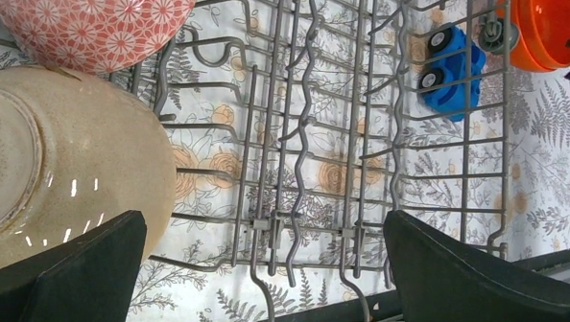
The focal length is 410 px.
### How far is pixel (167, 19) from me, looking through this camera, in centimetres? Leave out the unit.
20.5

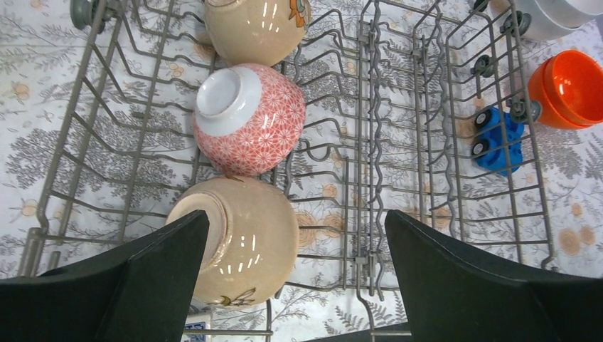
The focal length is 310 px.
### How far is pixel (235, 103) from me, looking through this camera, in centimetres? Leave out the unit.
25.0

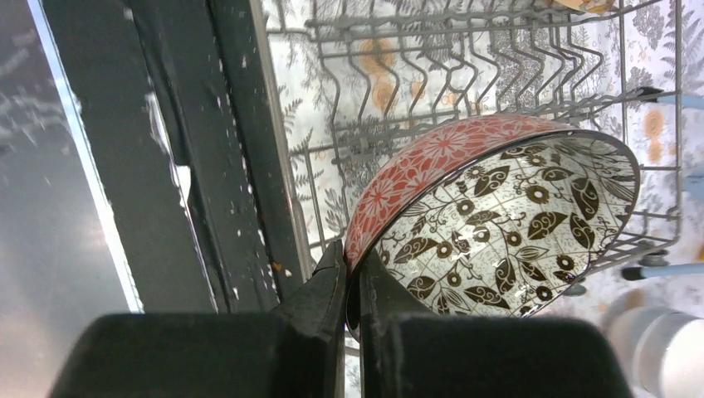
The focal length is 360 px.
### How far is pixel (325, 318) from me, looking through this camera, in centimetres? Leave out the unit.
7.1

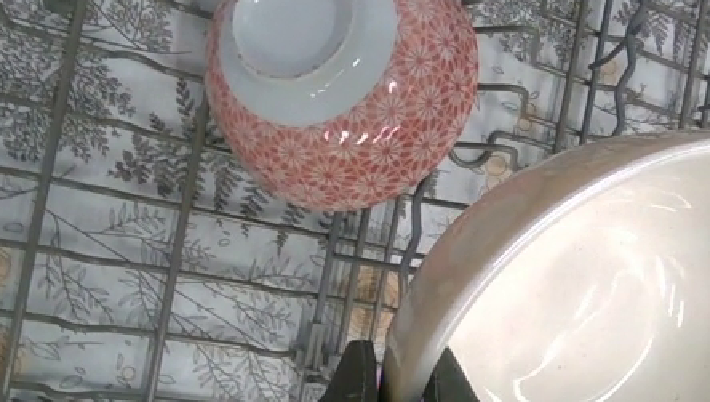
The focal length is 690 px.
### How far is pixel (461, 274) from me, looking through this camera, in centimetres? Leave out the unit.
10.8

